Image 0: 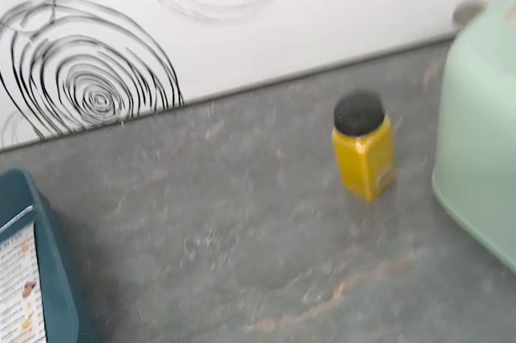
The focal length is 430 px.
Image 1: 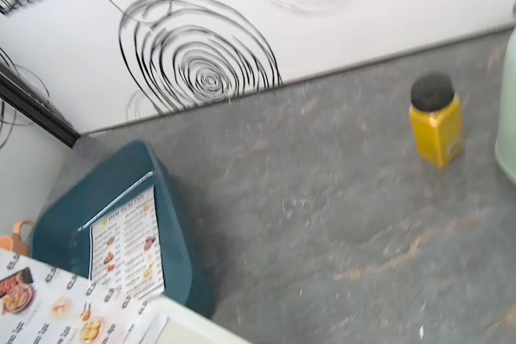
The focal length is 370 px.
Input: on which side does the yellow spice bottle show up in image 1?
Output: right
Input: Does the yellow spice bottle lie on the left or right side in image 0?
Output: right
